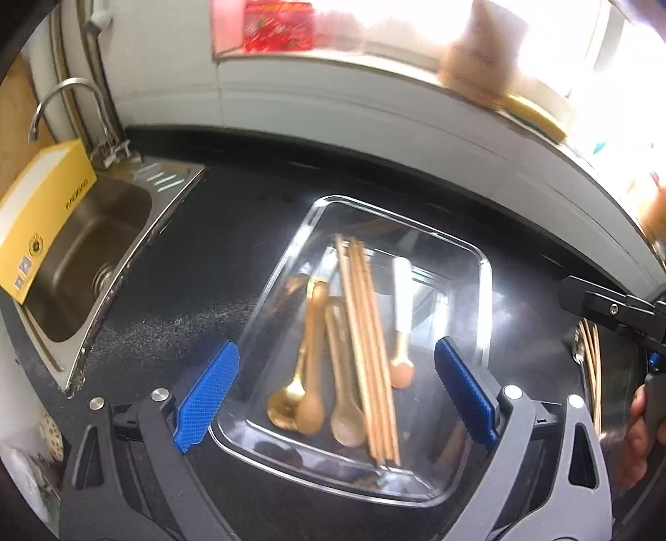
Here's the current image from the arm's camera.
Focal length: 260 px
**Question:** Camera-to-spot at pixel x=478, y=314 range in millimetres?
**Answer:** Close to 225 mm.

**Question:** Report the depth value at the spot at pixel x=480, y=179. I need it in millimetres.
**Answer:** 312 mm from the camera.

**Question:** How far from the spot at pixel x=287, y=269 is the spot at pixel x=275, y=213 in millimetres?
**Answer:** It comes to 124 mm.

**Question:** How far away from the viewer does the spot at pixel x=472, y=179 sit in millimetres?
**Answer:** It's 317 mm away.

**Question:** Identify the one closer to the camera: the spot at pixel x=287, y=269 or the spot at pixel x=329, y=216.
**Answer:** The spot at pixel x=287, y=269, it seems.

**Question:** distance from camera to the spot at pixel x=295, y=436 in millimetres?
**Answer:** Its depth is about 187 mm.

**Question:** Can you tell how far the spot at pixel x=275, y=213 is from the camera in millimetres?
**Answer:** Somewhere near 319 mm.

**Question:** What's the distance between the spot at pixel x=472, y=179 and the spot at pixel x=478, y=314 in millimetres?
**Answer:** It comes to 207 mm.

